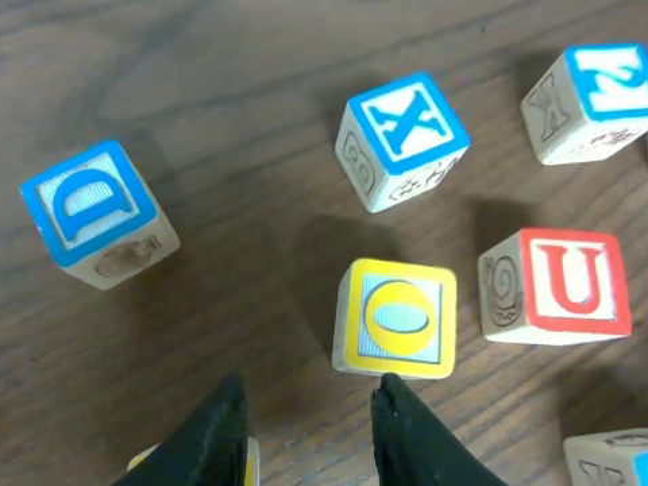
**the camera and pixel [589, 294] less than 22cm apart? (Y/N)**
Y.

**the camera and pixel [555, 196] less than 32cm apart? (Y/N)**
Y.

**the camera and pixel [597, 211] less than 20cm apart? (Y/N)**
Y.

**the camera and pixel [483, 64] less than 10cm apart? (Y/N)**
N.

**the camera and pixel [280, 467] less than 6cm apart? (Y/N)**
N.

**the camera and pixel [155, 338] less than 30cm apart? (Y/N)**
Y.

